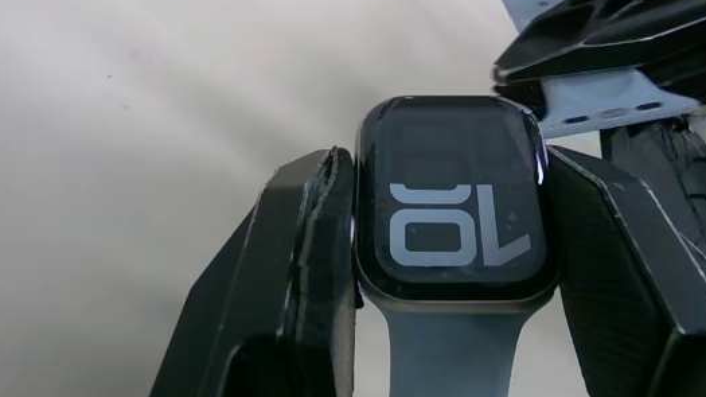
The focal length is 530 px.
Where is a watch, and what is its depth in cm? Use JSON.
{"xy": [455, 246], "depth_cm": 8.4}
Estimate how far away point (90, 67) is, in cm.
14.9
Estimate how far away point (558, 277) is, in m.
0.08
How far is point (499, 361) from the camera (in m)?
0.09
